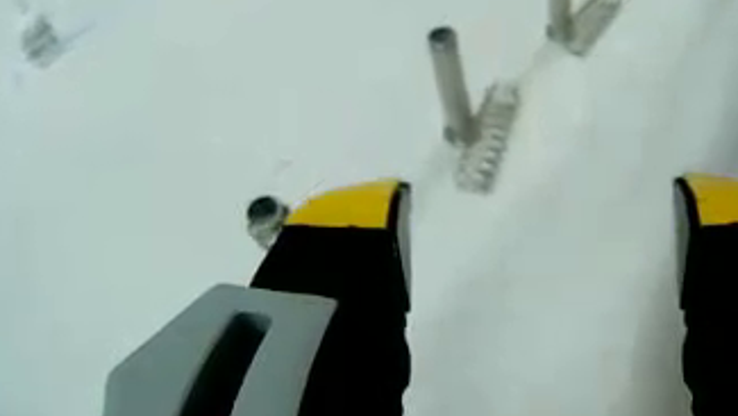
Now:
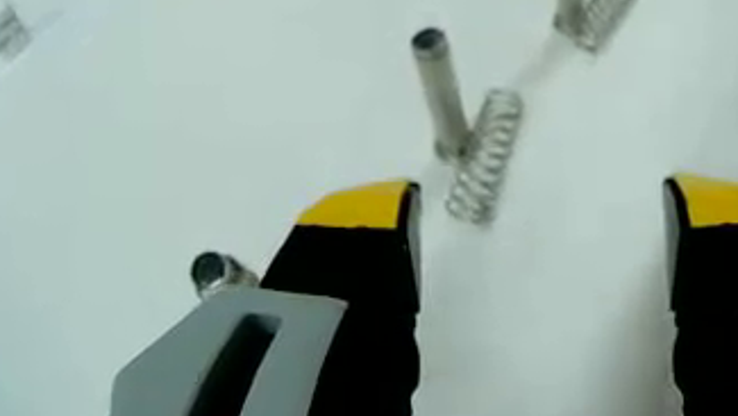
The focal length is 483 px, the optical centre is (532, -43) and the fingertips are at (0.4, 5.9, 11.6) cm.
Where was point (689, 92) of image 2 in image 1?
[664, 89]
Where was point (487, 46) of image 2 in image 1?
[488, 50]
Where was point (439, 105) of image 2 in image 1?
[448, 93]
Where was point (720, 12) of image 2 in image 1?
[694, 23]
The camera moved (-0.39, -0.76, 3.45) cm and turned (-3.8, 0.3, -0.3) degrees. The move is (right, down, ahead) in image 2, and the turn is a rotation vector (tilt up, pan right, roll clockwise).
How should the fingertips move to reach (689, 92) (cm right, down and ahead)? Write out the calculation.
Match in image 1: (664, 89)
Lens distortion: small
Without the rotation = (664, 89) rotated by (3.8, -0.3, 0.3) degrees = (659, 56)
Parallax in y = 56 - 92 = -36 px
Pixels from centre = 56 - (-43) = 99 px
Depth = (focal length × move down - pixels from centre × move ahead) / parallax = (483 × (-0.76) - 99 × 3.45) / (-36) = (-367.08 - 341.55) / (-36) = -708.63 / (-36) = 19.7 cm
Right of the camera ≈ 6.8 cm
Down from the camera ≈ 5.9 cm
From the fingertips = (right, down, depth) - fingertips = (6.8, 5.9, 19.7) - (0.4, 5.9, 11.6) = (6.4, 0.0, 8.1) cm
Between the fingers? no
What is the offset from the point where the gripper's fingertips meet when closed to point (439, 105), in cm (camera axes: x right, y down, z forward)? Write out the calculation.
Match in image 1: (448, 93)
Lens distortion: small
Without the rotation = (448, 93) rotated by (3.8, -0.3, 0.3) degrees = (446, 59)
Parallax in y = 59 - 105 = -46 px
Pixels from centre = 59 - (-43) = 102 px
Depth = (focal length × move down - pixels from centre × move ahead) / parallax = (483 × (-0.76) - 102 × 3.45) / (-46) = (-367.08 - 351.9) / (-46) = -718.98 / (-46) = 15.6 cm
Right of the camera ≈ -3.1 cm
Down from the camera ≈ 5.0 cm
From the fingertips = (right, down, depth) - fingertips = (-3.1, 5.0, 15.6) - (0.4, 5.9, 11.6) = (-3.5, -0.9, 4.0) cm
Between the fingers? no
